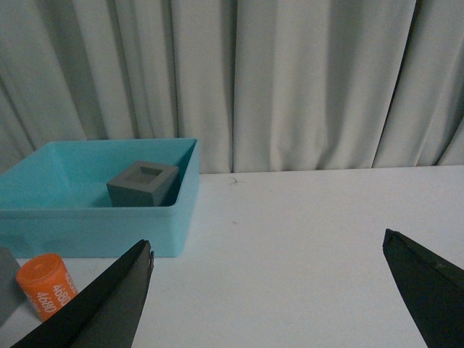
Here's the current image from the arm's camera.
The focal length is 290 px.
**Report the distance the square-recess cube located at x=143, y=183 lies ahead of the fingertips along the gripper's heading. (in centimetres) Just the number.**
35

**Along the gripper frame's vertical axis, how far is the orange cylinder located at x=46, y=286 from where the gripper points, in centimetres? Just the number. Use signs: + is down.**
+20

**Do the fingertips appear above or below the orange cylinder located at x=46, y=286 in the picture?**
above

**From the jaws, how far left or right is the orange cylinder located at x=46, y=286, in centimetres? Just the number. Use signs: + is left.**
+22

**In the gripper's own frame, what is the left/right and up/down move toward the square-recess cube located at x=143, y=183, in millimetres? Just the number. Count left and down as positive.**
(+162, +187)

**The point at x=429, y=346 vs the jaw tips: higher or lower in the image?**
lower

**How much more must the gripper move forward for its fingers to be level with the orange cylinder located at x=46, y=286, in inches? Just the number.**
6

